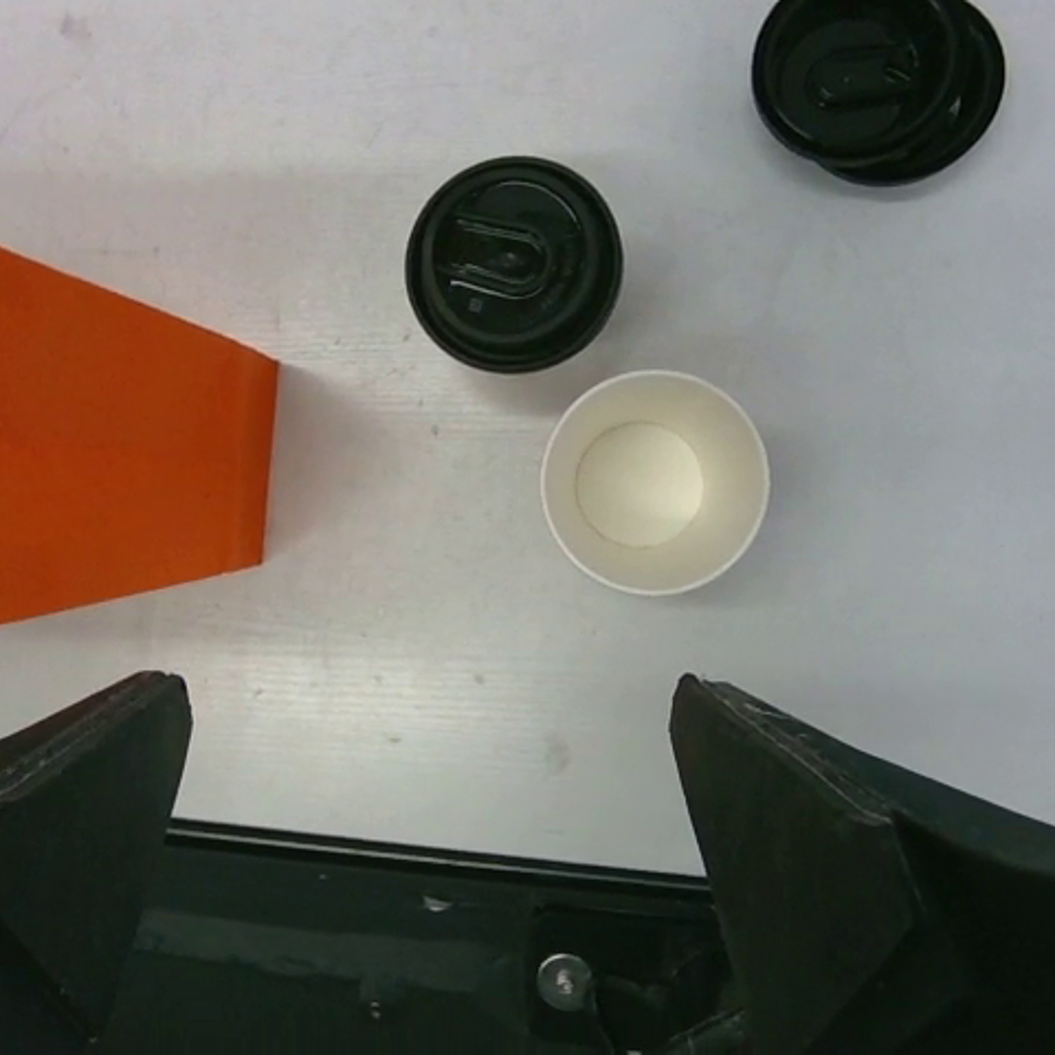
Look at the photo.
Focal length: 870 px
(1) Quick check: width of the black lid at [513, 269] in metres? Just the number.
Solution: 0.087
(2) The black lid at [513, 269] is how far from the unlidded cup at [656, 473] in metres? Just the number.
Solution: 0.133
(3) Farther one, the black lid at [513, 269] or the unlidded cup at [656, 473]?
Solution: unlidded cup
